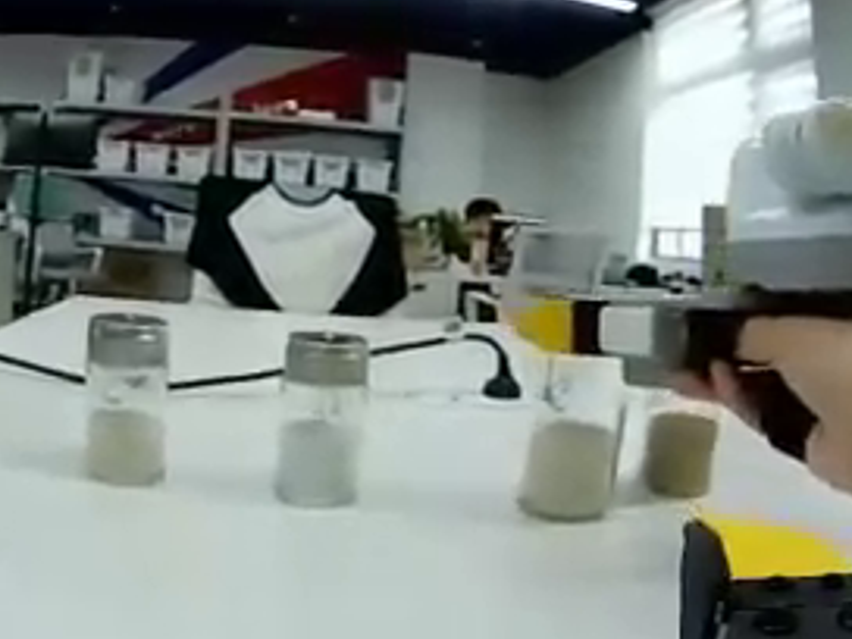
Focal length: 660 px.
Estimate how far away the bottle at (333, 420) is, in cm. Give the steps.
Actual size ≈ 4.0 cm
Endpoints: (283, 416), (361, 423)
Size in pixels = √((361 - 283)² + (423 - 416)²) = 78 px
Distance = focal length × actual size / size in pixels = 660 × 4.0 / 78 = 33.8 cm
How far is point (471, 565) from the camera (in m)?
0.265
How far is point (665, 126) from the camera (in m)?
3.807
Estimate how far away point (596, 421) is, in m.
0.314
